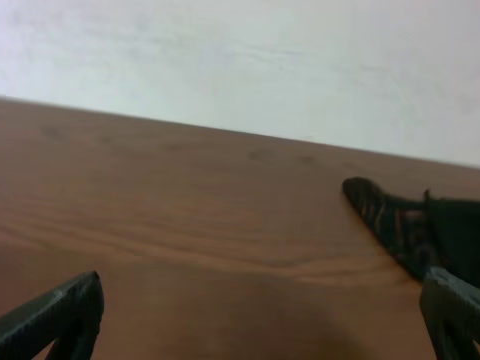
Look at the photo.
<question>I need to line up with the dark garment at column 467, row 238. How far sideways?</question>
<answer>9.6 in right, roughly.</answer>
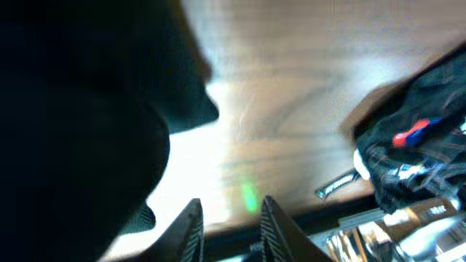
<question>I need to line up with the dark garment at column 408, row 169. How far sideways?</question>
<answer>6.6 in right, roughly.</answer>
